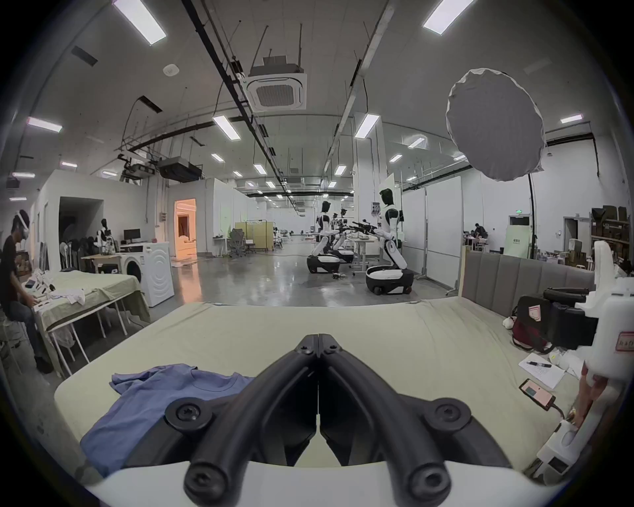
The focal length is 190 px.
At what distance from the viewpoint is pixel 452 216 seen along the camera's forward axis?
2.420 m

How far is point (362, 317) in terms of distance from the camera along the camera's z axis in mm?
982

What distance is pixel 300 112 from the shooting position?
5.275m

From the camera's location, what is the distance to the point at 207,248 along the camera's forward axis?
20.928 ft

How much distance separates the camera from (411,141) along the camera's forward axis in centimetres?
657.9

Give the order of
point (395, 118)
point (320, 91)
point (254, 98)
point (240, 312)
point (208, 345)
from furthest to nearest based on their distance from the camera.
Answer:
1. point (395, 118)
2. point (320, 91)
3. point (254, 98)
4. point (240, 312)
5. point (208, 345)

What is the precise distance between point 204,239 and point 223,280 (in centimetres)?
379.6

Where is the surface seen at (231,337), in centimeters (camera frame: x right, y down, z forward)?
(-39.1, 38.0, 74.5)

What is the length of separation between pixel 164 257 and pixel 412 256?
14.942 ft

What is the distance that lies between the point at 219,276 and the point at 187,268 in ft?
5.502

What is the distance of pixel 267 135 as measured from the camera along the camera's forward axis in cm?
675.3

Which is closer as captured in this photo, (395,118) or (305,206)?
(395,118)

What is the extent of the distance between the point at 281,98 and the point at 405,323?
363.2 cm

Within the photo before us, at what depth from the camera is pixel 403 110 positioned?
4704 mm

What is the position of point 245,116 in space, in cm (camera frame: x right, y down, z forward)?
(-164.7, -317.4, 336.3)

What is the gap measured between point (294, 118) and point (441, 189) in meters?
5.691

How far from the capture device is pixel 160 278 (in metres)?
2.014

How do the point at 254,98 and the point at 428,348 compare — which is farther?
the point at 254,98

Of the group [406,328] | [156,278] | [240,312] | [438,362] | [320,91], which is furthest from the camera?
[320,91]

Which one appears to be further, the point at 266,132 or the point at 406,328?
the point at 266,132

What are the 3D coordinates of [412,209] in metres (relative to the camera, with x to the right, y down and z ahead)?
(2.065, -0.976, 3.679)

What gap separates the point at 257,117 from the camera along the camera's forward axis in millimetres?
5357

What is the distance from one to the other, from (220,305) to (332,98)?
623.7 centimetres
